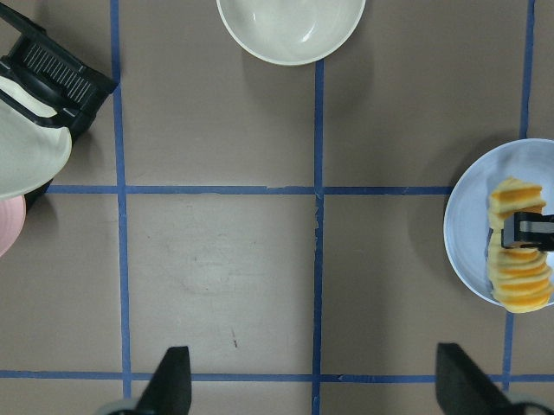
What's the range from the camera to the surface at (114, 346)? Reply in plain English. It's roughly 507 mm from the lens.
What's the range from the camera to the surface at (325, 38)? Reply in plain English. It's roughly 448 mm from the lens.
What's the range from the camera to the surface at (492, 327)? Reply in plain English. It's roughly 503 mm from the lens.
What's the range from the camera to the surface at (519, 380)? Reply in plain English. It's roughly 509 mm from the lens.
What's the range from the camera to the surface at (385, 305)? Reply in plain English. It's roughly 500 mm from the lens.
